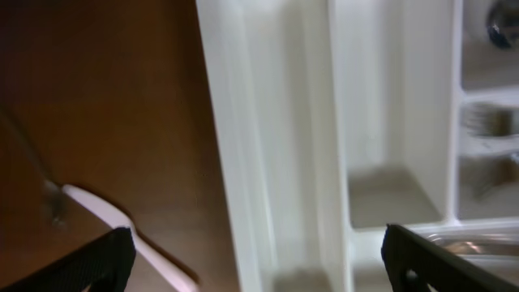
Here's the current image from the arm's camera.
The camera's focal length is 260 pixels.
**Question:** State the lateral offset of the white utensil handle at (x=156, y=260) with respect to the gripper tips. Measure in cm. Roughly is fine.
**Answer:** left 11 centimeters

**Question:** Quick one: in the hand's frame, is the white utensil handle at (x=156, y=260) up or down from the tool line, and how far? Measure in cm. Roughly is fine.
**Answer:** down 17 centimeters

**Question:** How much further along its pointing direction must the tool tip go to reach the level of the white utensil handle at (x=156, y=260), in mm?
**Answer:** about 132 millimeters

